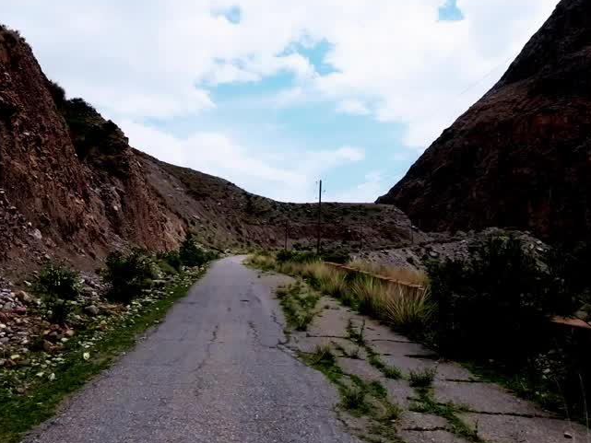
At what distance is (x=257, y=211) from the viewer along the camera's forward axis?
72184mm

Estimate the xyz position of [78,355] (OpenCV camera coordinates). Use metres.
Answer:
(-3.18, 1.93, 6.69)

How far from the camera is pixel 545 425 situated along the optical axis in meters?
5.13

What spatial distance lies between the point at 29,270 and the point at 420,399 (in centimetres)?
911

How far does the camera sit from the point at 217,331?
9.27 m

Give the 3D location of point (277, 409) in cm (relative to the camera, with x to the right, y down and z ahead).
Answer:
(-23, 197, 512)

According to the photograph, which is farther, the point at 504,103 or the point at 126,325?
the point at 504,103

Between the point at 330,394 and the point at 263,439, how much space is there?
1.66 m

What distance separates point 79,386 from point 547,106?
65799 mm

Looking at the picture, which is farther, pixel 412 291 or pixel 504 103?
pixel 504 103

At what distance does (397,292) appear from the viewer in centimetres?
1125

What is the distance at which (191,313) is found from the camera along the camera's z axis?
36.3 ft

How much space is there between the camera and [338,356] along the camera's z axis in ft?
25.4

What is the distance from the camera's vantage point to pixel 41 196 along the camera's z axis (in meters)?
13.6

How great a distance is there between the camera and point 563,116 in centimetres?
5705

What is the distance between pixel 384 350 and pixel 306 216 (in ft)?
227

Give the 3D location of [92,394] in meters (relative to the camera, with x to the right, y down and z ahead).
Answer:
(-2.30, 1.93, 5.20)

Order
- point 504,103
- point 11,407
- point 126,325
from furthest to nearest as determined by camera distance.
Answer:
point 504,103, point 126,325, point 11,407

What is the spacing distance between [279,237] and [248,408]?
64642 mm

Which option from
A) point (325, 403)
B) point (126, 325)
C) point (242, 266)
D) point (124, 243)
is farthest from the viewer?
point (242, 266)

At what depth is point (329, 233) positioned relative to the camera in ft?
230

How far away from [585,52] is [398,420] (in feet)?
217

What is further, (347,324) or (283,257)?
(283,257)
